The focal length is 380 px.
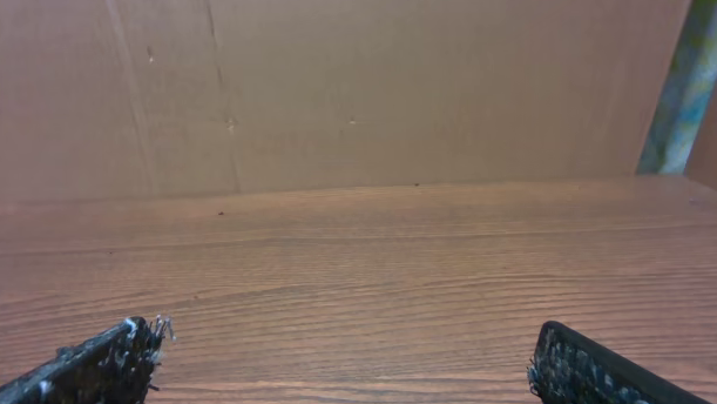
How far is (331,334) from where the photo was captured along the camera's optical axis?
0.344m

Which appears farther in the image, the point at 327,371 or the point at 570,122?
the point at 570,122

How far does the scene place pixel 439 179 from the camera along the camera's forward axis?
25.16 inches

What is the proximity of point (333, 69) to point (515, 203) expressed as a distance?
33.4 cm

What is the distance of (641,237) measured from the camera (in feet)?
1.534

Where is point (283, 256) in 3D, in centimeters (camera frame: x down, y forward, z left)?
(6.6, 46.1, 9.1)

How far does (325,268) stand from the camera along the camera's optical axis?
0.437m

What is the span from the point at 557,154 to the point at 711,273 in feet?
0.895

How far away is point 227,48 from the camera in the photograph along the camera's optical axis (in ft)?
1.800

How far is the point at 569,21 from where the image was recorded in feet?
1.772

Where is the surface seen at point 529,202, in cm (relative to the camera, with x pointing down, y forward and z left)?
(0.1, 56.5, -25.3)

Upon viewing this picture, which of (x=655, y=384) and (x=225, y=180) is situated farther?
(x=225, y=180)

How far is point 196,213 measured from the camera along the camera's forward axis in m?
0.579

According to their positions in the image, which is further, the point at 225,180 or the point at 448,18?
the point at 225,180

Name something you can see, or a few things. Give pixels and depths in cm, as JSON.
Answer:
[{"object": "blurred greenish strip", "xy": [684, 85], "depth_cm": 57.9}]

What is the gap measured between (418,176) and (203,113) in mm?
358

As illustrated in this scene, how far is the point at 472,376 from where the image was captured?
0.298 meters

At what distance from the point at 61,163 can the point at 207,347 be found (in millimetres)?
495
